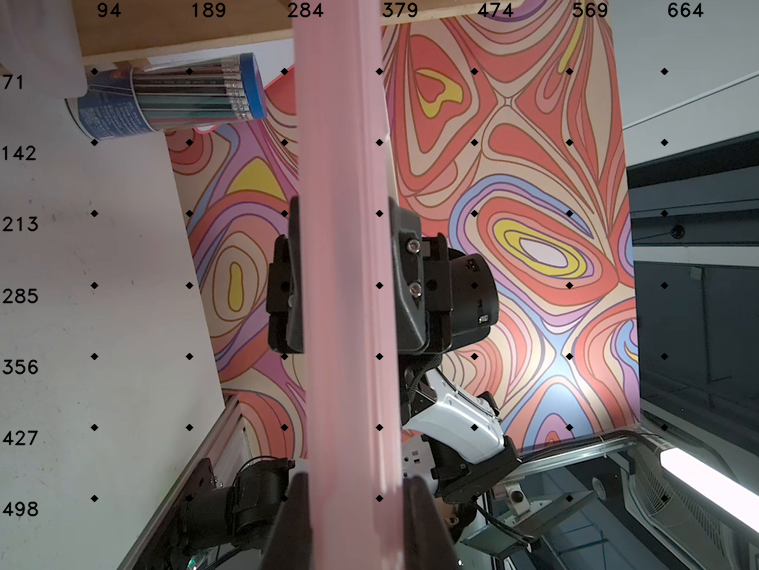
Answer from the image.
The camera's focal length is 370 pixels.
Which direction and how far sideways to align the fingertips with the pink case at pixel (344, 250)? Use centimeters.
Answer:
left 0.6 cm
